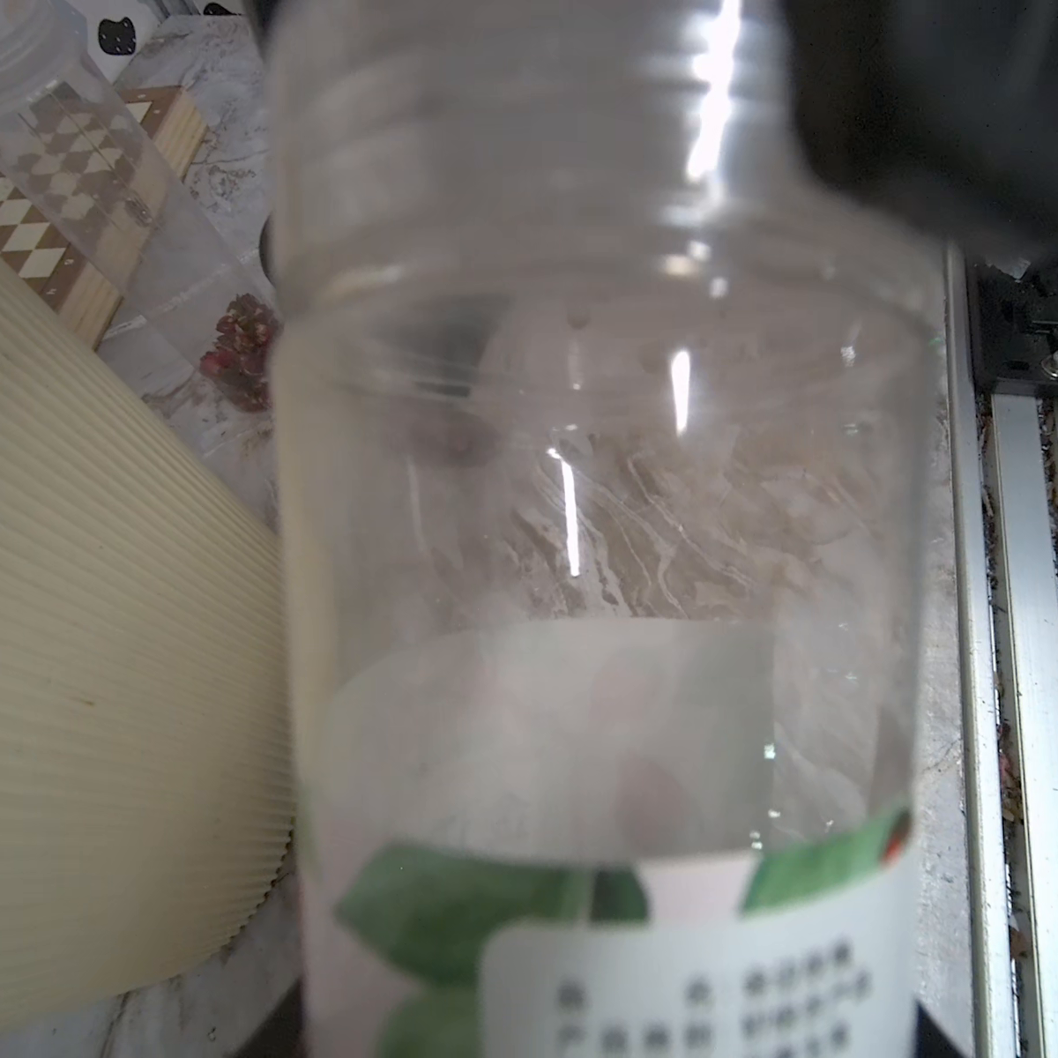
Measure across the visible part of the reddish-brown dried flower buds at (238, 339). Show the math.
Real span ≈ 5.7 cm
Endpoints: (232, 402), (244, 294)
Span in the image = sqrt((244 - 232)^2 + (402 - 294)^2) = 109 px
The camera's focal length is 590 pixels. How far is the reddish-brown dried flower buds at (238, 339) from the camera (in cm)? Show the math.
Depth = focal length * real span / span in the image = 590 * 5.7 / 109 = 30.9 cm
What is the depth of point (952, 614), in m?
0.28
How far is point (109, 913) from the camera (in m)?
0.15
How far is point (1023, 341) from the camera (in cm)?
32.5
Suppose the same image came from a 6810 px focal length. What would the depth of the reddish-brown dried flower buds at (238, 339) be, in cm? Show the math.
Depth = focal length * real span / span in the image = 6810 * 5.7 / 109 = 356.1 cm
